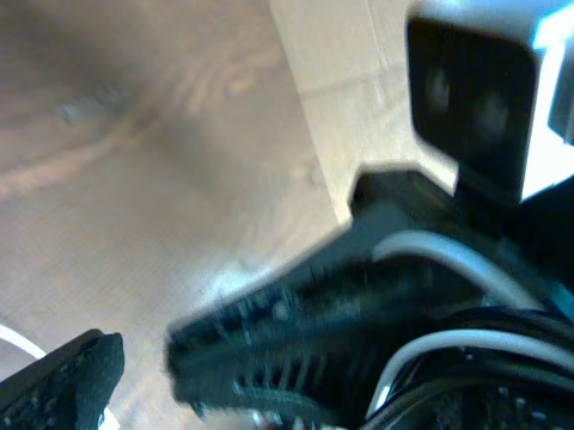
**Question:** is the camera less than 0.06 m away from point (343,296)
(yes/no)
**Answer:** No

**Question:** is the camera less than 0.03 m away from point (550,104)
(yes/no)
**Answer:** No

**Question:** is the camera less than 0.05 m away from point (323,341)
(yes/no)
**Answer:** No

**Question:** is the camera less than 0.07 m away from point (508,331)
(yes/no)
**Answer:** No

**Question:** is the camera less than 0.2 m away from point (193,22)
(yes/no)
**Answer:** No

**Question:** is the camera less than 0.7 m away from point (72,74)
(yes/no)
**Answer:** Yes

